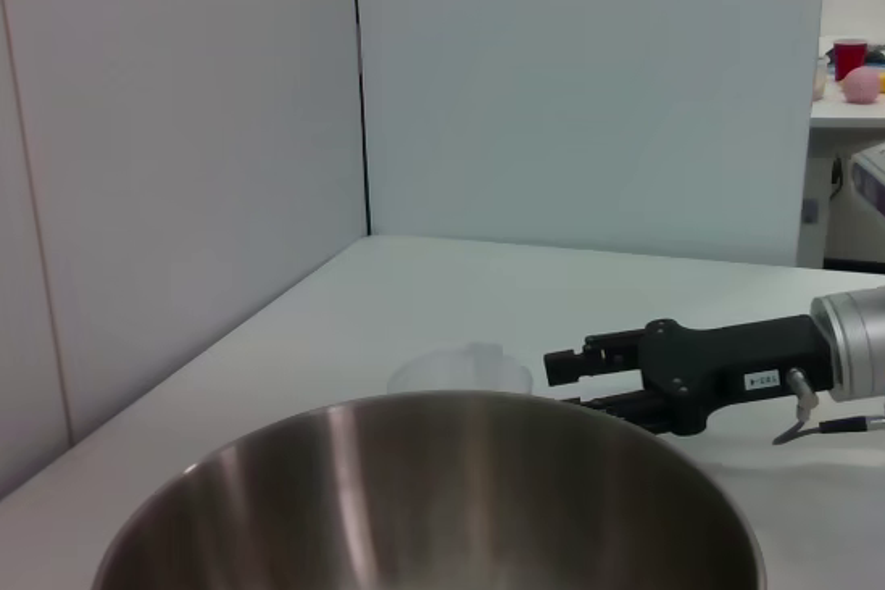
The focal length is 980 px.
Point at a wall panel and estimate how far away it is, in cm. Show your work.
Pixel: (582, 45)
Opposite edges: (363, 58), (814, 58)
Apparent span = 814 − 363 = 451 px
Actual span ≈ 38.8 cm
Depth = focal length × actual span / apparent span = 980 × 38.8 / 451 = 84.3 cm
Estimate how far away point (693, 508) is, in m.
0.357
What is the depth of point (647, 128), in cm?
84.7
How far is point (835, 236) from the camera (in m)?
2.269
